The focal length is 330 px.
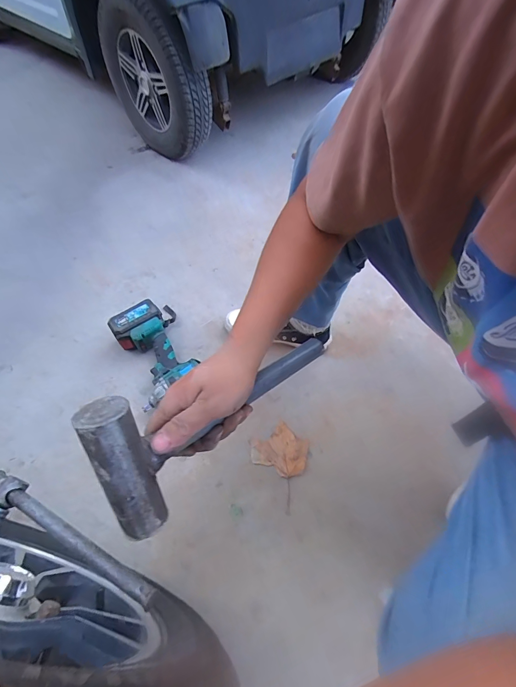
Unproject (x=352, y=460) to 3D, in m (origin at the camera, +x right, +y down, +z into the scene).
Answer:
(0.186, 0.231, 0.657)

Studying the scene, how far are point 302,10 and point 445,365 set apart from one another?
1124mm

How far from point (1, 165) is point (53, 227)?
0.37 metres

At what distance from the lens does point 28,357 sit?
783mm

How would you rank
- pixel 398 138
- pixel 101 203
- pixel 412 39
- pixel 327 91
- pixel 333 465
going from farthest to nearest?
pixel 327 91, pixel 101 203, pixel 333 465, pixel 398 138, pixel 412 39

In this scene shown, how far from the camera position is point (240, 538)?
591mm

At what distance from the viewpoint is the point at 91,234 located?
41.81 inches

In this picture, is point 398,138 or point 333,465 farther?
point 333,465

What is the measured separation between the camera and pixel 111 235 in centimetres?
106.5

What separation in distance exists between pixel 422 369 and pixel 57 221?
45.49 inches

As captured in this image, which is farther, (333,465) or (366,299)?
(366,299)

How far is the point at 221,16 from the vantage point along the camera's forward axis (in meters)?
0.83

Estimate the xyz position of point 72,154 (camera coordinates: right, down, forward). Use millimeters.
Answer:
(-676, -689, 1216)

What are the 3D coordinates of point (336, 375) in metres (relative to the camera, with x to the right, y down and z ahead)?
(0.182, 0.075, 0.772)

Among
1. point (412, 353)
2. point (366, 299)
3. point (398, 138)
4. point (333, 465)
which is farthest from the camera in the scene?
point (366, 299)

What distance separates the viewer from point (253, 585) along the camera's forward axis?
545 millimetres

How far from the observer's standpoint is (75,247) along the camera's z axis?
1007mm

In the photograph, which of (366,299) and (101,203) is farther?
(101,203)

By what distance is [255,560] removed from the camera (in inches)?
22.32

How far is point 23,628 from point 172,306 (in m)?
0.68

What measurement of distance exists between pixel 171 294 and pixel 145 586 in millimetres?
715

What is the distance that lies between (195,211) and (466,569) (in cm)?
111.4

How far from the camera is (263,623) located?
514 mm
